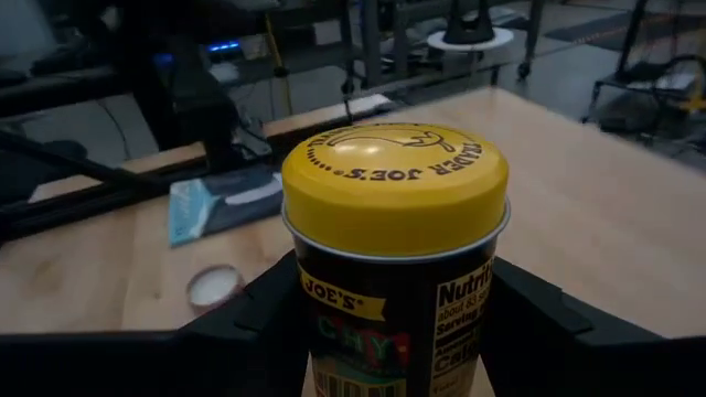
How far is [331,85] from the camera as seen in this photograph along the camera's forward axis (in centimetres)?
314.8

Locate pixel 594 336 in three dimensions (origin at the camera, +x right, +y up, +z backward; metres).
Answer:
(0.038, -0.022, -0.056)

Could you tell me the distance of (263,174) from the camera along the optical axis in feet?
2.031

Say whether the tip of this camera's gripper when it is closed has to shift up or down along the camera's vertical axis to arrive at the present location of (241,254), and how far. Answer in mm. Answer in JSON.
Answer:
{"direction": "down", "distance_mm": 54}

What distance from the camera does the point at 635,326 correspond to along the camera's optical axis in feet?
0.198

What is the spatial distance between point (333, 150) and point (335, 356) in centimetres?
4.4

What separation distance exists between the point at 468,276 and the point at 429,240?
0.045ft

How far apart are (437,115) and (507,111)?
0.077 metres

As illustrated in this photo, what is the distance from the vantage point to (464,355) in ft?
0.260

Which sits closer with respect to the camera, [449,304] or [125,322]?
[449,304]

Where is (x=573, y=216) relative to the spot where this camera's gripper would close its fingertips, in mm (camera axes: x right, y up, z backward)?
(143, 6, -142)

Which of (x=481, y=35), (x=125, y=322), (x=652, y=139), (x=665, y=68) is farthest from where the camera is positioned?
(x=665, y=68)

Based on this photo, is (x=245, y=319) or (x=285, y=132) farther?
(x=285, y=132)

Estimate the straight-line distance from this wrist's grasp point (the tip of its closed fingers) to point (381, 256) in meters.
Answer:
0.048

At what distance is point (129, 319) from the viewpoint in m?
0.410

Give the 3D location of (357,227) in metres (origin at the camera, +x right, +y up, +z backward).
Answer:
(0.000, -0.005, -0.061)

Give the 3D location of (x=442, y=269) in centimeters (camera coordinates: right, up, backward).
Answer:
(1.6, -1.3, -6.5)

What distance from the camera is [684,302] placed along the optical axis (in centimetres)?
18.8

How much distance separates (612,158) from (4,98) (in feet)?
3.780

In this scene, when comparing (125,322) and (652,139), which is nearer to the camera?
(125,322)

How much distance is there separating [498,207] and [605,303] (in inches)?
6.91

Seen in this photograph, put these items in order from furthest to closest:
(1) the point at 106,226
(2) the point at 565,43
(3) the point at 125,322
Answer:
(2) the point at 565,43
(1) the point at 106,226
(3) the point at 125,322

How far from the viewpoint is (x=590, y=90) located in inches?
98.07

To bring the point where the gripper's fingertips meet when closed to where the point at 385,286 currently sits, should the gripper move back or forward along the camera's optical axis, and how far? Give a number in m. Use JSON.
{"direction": "back", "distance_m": 0.044}

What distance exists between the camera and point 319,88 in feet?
10.281

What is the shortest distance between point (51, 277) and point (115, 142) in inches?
92.92

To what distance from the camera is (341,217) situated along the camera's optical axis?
0.203 ft
